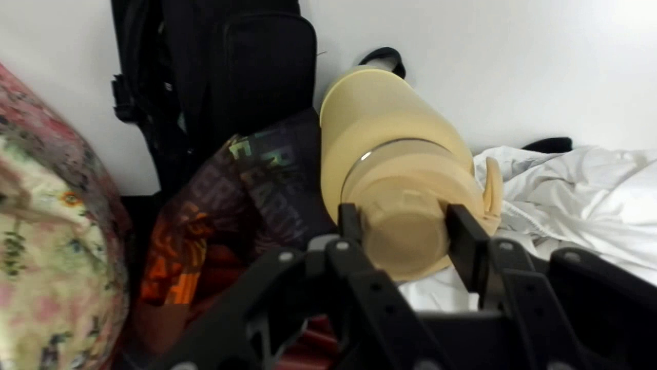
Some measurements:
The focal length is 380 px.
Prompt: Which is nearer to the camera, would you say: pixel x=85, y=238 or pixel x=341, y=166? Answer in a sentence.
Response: Pixel x=341, y=166 is closest.

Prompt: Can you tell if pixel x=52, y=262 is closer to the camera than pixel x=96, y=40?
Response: yes

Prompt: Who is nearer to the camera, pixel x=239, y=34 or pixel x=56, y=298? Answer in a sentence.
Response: Pixel x=56, y=298 is closer to the camera.

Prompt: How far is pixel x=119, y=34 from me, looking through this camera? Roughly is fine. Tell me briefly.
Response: Maybe 408 millimeters.

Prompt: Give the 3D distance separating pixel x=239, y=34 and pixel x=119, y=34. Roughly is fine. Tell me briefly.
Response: 163 millimeters

